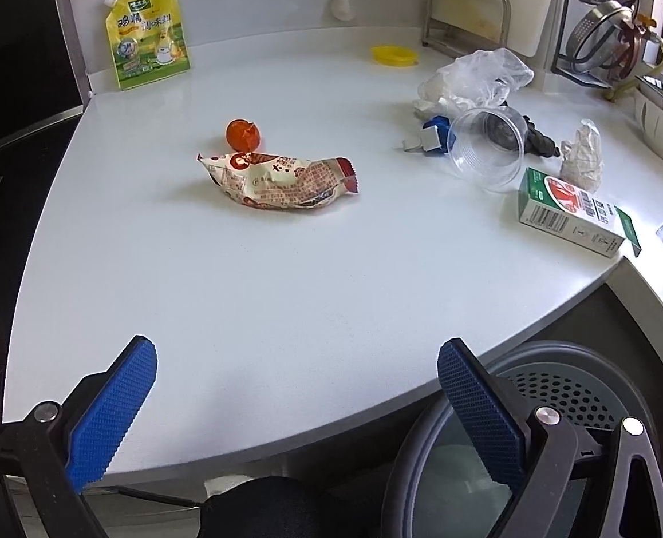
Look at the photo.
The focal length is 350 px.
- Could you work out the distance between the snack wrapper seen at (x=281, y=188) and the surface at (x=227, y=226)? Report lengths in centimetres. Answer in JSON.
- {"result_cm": 4.8}
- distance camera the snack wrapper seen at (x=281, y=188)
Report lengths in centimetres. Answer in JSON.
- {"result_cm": 24.6}
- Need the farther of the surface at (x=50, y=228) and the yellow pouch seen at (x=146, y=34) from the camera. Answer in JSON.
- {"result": "yellow pouch seen at (x=146, y=34)"}
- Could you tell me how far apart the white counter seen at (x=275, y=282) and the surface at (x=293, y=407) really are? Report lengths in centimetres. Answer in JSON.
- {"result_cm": 7.9}
